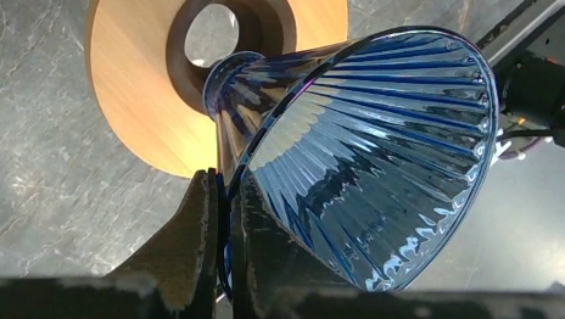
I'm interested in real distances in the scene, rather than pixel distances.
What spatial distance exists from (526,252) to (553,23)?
0.33 meters

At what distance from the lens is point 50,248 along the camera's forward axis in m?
0.37

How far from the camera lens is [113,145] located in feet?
1.19

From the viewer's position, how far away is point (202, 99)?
0.21 meters

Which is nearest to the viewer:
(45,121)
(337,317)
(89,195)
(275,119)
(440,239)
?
(337,317)

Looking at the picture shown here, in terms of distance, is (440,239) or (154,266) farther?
(440,239)

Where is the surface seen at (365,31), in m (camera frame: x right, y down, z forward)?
(0.069, -0.109, 0.443)

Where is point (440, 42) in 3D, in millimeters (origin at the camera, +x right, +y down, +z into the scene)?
(43, -32, 146)

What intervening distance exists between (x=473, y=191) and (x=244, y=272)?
110 mm

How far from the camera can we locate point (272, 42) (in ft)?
0.75

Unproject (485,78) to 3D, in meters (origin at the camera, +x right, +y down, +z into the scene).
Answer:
(0.057, -0.023, 0.154)

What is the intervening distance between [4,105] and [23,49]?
38 mm

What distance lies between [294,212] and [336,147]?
2.6 cm

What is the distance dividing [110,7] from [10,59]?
0.16 meters

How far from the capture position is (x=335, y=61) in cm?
12.9

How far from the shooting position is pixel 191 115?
21.8cm

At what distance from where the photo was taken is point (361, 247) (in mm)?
176

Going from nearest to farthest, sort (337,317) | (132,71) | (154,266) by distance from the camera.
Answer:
(337,317), (154,266), (132,71)

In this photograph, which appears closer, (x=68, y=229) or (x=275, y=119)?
(x=275, y=119)

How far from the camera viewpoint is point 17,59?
0.30 meters

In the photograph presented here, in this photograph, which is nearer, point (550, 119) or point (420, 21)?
point (420, 21)

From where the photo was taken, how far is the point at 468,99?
6.29 inches

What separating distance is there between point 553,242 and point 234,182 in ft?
2.53
